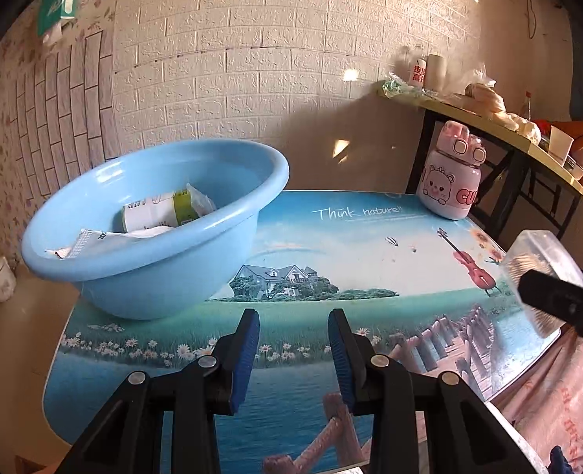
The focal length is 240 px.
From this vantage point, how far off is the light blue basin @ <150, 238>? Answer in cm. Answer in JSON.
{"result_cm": 9.9}
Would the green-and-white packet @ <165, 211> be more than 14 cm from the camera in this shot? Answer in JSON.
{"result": true}
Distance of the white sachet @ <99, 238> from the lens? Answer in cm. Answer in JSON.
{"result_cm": 10.1}
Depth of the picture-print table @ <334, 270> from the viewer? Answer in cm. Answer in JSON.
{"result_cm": 23.2}
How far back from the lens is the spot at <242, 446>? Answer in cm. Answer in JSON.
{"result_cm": 9.8}
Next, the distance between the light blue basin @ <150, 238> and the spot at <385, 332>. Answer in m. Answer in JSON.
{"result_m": 0.176}
